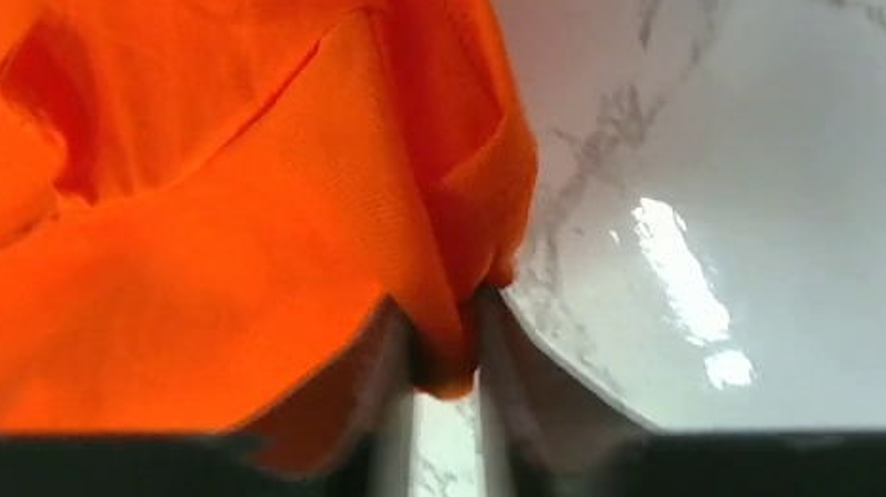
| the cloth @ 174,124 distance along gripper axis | 78 millimetres |
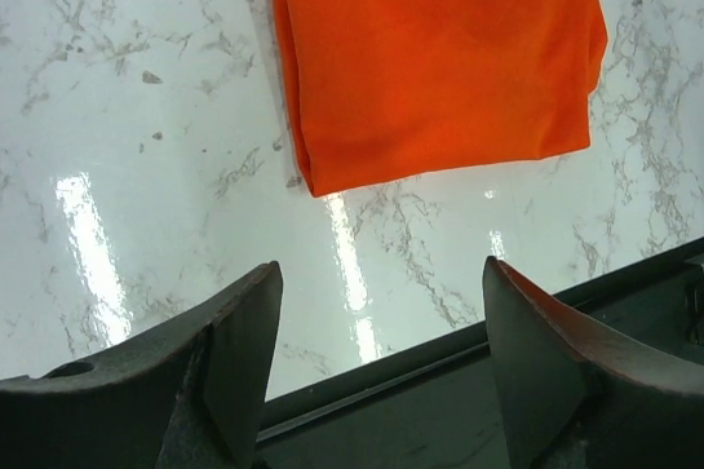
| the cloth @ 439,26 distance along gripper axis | 237 millimetres |
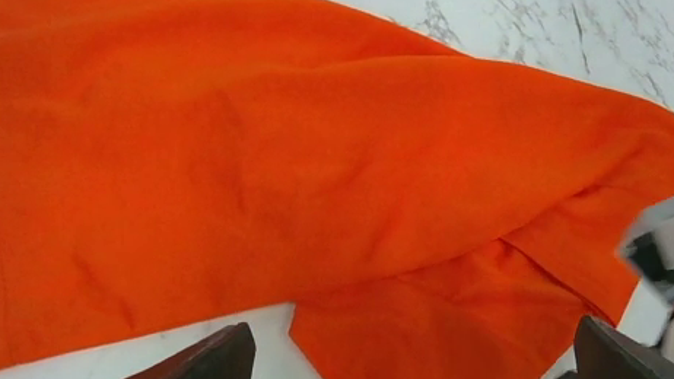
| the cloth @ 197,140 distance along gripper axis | 231 millimetres |
